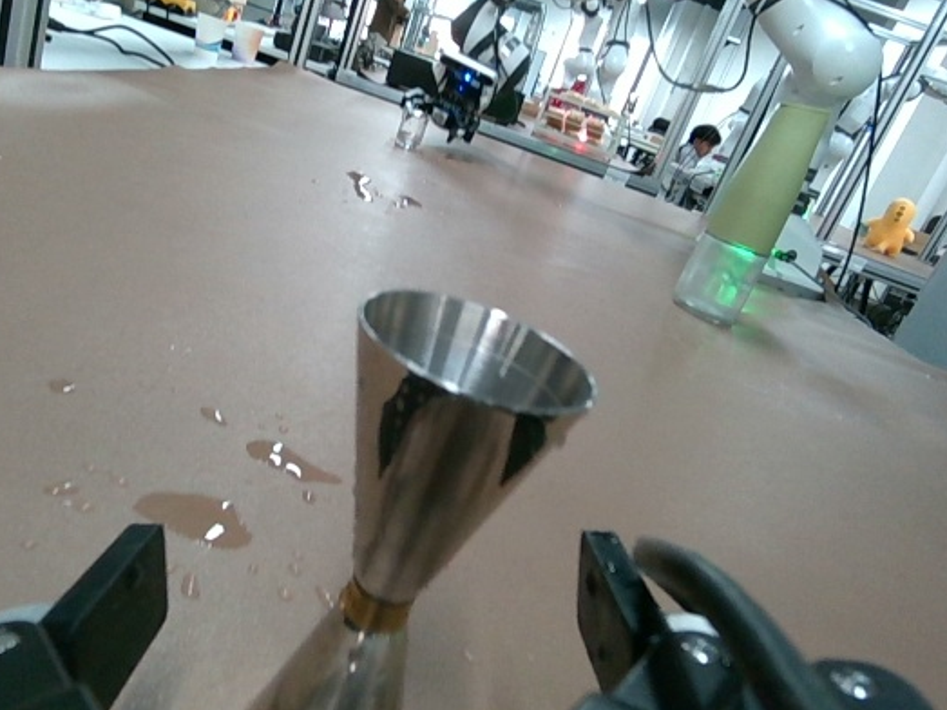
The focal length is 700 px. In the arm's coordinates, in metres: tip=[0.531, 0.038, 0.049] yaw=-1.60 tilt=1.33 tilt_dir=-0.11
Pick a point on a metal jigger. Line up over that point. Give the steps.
Metal jigger: at (430, 426)
Spot straight below the gripper: (372, 564)
Offset right in the picture ≈ -0.004 m
Offset up in the picture ≈ -0.030 m (measured parallel to the ground, though from here the point appears above the landing spot)
Picture right, in the arm's axes = (cos(yaw), sin(yaw)) = (cos(-1.60), sin(-1.60)) = (-0.029, -1.000)
Picture up, in the arm's axes = (-sin(yaw), cos(yaw)) = (1.000, -0.029)
Move = offset right × picture right + offset up × picture up = -0.004 × (-0.029, -1.000) + (-0.030) × (1.000, -0.029) = (-0.030, 0.005) m
Goal = tip + move = (0.531, 0.038) + (-0.030, 0.005) = (0.501, 0.043) m
Length of the move = √((-0.030)² + 0.005²) = 0.030 m
Lined up to begin with (within 0.02 m)? 0.030 ≥ 0.02, so no
